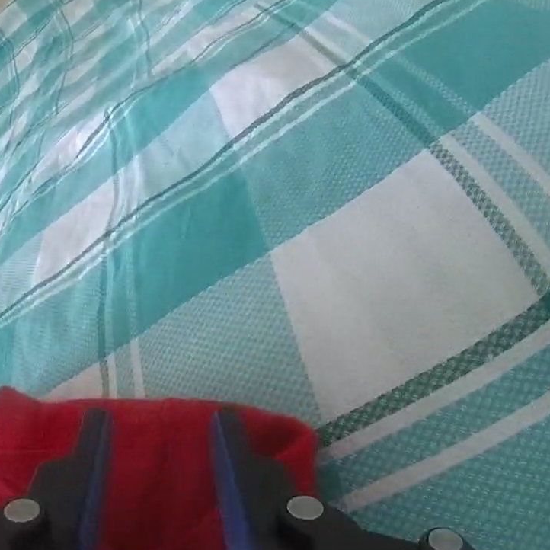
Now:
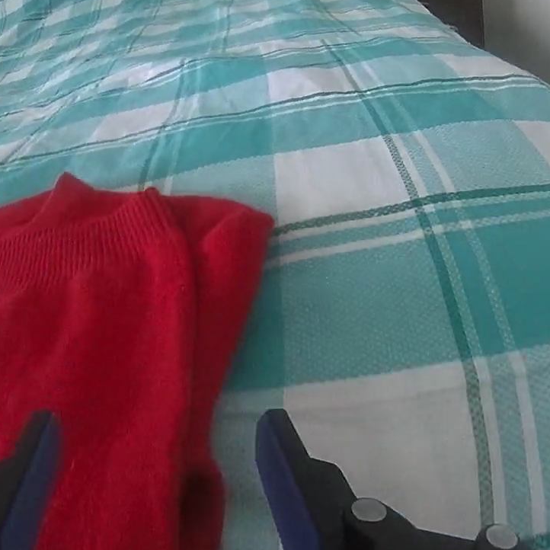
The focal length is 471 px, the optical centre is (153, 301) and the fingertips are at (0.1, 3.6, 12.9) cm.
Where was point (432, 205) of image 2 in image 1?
out of view
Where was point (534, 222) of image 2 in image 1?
out of view
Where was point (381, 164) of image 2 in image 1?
[453, 217]
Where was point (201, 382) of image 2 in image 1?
out of view
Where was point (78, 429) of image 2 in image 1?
out of view
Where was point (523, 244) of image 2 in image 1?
out of view
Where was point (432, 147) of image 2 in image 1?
[519, 144]
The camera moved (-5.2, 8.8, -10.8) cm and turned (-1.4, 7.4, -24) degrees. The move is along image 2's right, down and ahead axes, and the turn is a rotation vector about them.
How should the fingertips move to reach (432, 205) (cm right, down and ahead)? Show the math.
Match in image 1: out of view, so can't triangulate
Estimated depth: about 20.4 cm
Right of the camera: about 14.1 cm
Down from the camera: about -4.8 cm
From the fingertips = (right, down, depth) - fingertips = (14.1, -4.8, 20.4) - (0.1, 3.6, 12.9) = (14.0, -8.4, 7.5) cm
Between the fingers? no
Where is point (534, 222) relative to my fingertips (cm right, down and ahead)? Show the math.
Match in image 1: out of view, so can't triangulate
Estimated depth: about 16.9 cm
Right of the camera: about 18.3 cm
Down from the camera: about -3.8 cm
From the fingertips = (right, down, depth) - fingertips = (18.3, -3.8, 16.9) - (0.1, 3.6, 12.9) = (18.2, -7.4, 4.0) cm
Between the fingers? no
